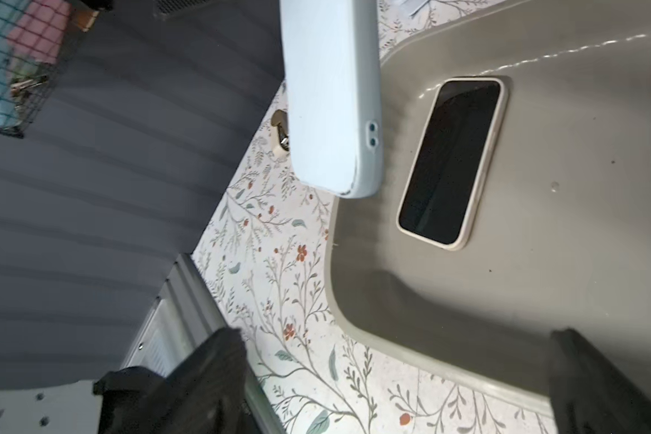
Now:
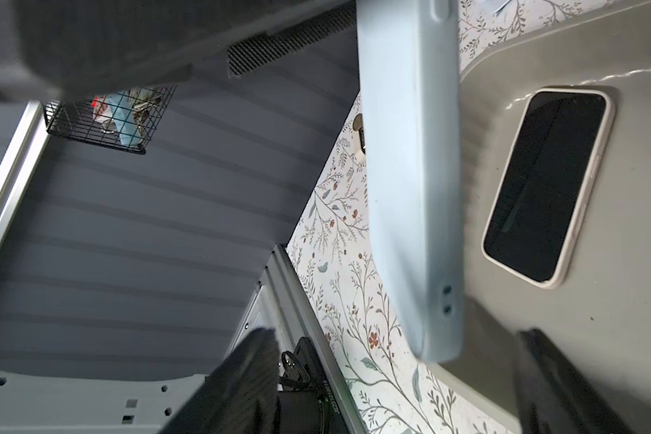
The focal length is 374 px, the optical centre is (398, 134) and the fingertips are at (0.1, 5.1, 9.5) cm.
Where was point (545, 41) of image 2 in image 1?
[452, 32]
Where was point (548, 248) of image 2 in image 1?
[454, 215]
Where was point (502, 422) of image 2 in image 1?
[419, 367]
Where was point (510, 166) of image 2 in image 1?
[422, 149]
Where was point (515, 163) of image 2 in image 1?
[427, 144]
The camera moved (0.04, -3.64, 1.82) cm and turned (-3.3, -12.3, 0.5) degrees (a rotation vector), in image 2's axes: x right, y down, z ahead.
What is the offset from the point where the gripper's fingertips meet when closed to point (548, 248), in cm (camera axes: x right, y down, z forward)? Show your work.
Match in image 1: (454, 215)
Lens distortion: small
With the camera's turn undone = (454, 215) rotated by (3.3, 12.3, -0.5) degrees = (540, 196)
Parallax in y = 196 - 248 = -52 px
Pixels from centre = 196 - 134 = 62 px
Depth = (focal length * move down - pixels from centre * move ahead) / parallax = (374 * (-3.64) - 62 * 1.82) / (-52) = (-1361.36 - 112.84) / (-52) = -1474.2 / (-52) = 28.4 cm
Right of the camera: about 11.3 cm
Down from the camera: about 8.0 cm
Offset = (right, down, depth) - fingertips = (11.3, 8.0, 28.4) - (0.1, 5.1, 9.5) = (11.2, 2.9, 18.9) cm
Between the fingers? no
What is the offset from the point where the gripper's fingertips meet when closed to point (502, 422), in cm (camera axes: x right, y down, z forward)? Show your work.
Match in image 1: (419, 367)
Lens distortion: small
With the camera's turn undone = (419, 367) rotated by (3.3, 12.3, -0.5) degrees = (502, 345)
Parallax in y = 345 - 422 = -77 px
Pixels from centre = 345 - 134 = 211 px
Depth = (focal length * move down - pixels from centre * move ahead) / parallax = (374 * (-3.64) - 211 * 1.82) / (-77) = (-1361.36 - 384.02) / (-77) = -1745.38 / (-77) = 22.7 cm
Right of the camera: about 6.3 cm
Down from the camera: about 16.3 cm
Offset = (right, down, depth) - fingertips = (6.3, 16.3, 22.7) - (0.1, 5.1, 9.5) = (6.2, 11.2, 13.2) cm
Between the fingers? no
